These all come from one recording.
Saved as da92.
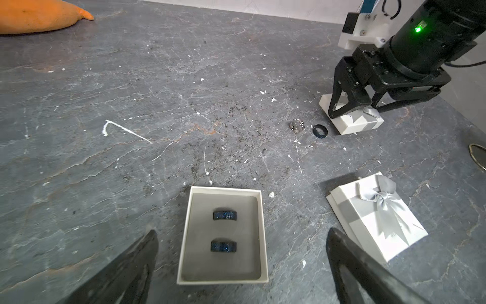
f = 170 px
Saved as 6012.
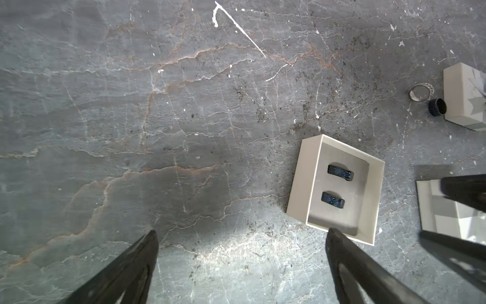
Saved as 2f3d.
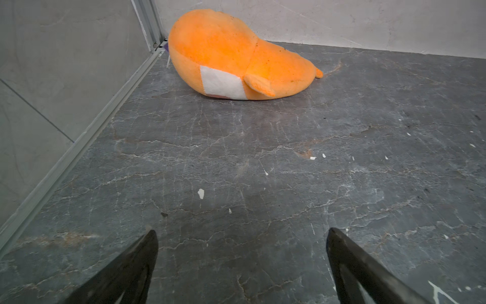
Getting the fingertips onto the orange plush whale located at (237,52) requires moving 0.006 meters left, 0.089 meters up and 0.158 meters forward.
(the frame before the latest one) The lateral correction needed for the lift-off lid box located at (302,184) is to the right.
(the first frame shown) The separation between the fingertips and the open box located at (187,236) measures 0.099 meters.
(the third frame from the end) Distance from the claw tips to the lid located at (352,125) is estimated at 0.251 meters.
